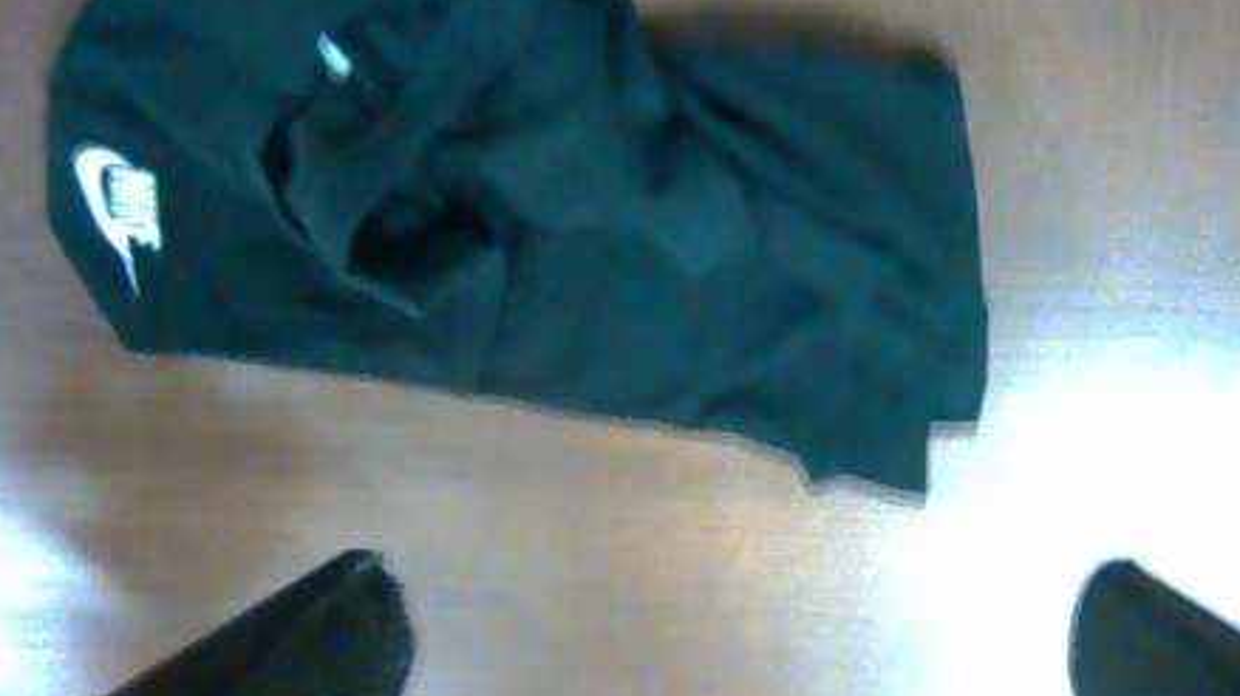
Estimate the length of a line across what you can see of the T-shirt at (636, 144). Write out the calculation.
Physical span ≈ 31.2 cm
Opposite edges: (66, 37), (976, 208)
Span in pixels = sqrt((976 - 66)^2 + (208 - 37)^2) = 926 px
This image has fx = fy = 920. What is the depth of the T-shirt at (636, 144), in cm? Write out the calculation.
Depth = focal length * physical span / span in pixels = 920 * 31.2 / 926 = 31.0 cm
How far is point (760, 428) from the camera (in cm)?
33.7
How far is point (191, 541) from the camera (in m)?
0.370
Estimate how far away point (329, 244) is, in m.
0.292
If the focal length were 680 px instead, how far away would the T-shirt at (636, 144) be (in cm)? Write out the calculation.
Depth = focal length * physical span / span in pixels = 680 * 31.2 / 926 = 22.9 cm
